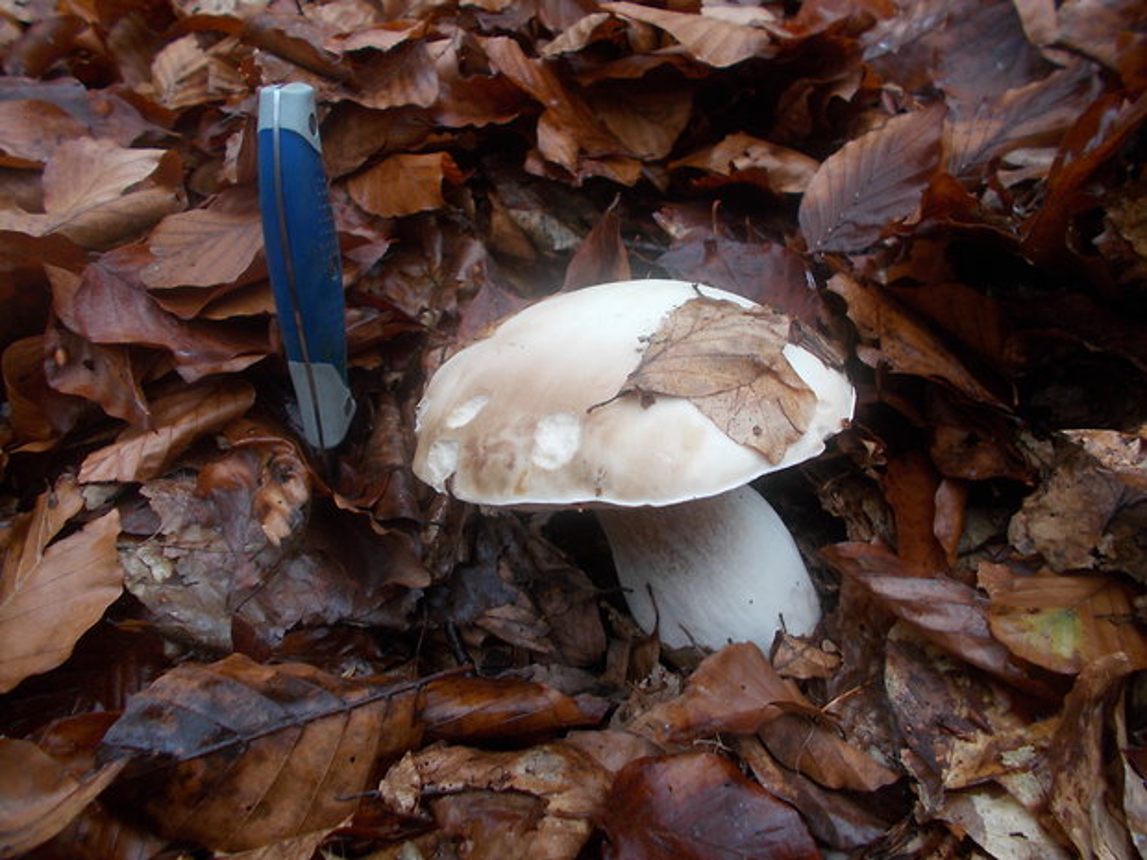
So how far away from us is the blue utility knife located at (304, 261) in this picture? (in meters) Approximately 0.264 m
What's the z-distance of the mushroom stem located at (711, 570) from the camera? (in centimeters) Approximately 29.7 cm
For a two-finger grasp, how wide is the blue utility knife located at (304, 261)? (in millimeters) Approximately 20 mm
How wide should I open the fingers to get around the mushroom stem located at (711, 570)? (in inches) Approximately 2.1 in
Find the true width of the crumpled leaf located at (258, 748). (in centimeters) Approximately 4.7 cm
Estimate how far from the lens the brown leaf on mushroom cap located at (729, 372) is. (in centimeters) Approximately 24.1 cm
